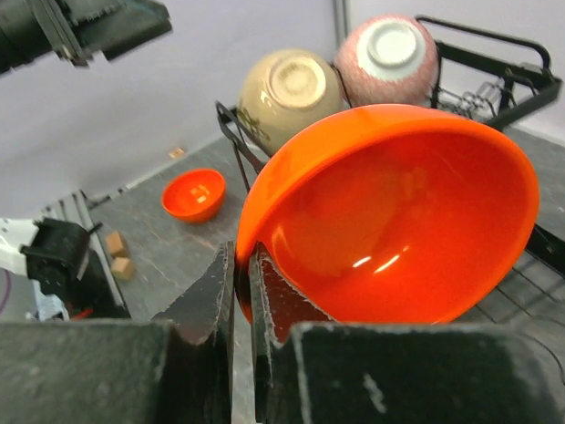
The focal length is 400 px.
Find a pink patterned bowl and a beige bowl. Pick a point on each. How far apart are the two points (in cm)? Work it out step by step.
Pink patterned bowl: pixel (387, 52), depth ~ 40.4 cm
Beige bowl: pixel (291, 90), depth ~ 38.1 cm
Offset across the image ~ 11.2 cm
Depth offset = 40.4 - 38.1 = 2.3 cm
Distance = sqrt(offset across the image**2 + depth offset**2) = sqrt(11.2**2 + 2.3**2) = 11.4 cm
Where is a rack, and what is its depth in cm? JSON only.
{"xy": [562, 300], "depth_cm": 44.8}
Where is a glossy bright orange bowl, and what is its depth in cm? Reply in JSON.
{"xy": [390, 210], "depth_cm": 18.3}
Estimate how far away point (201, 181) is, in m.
0.712
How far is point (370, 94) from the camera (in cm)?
42.4
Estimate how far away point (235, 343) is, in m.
0.074
